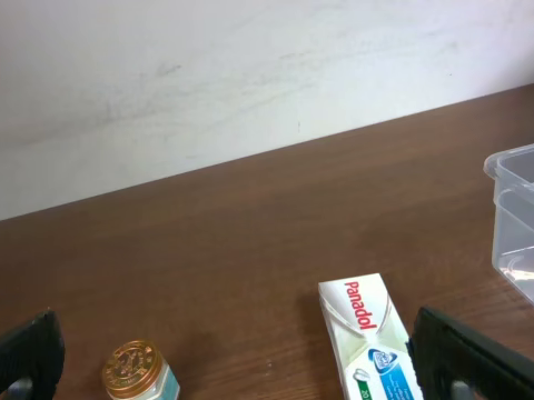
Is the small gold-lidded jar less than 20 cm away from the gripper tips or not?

Yes

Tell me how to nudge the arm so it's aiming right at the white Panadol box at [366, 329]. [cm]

8.8 to the right; 11.8 down

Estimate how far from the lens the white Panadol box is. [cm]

25.0

